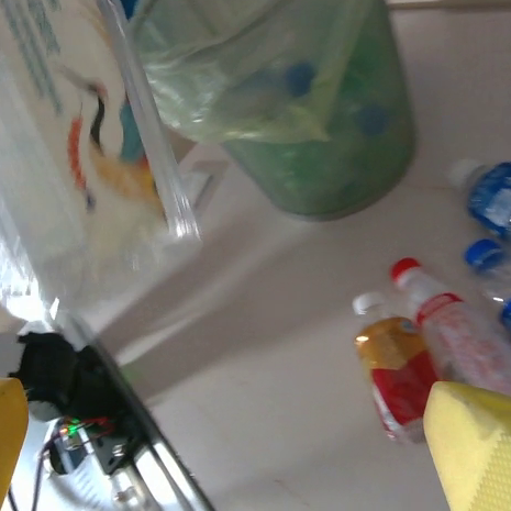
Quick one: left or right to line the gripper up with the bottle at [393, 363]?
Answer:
Right.
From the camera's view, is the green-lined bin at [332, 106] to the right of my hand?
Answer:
Yep.
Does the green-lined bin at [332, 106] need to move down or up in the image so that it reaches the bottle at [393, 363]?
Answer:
Down.
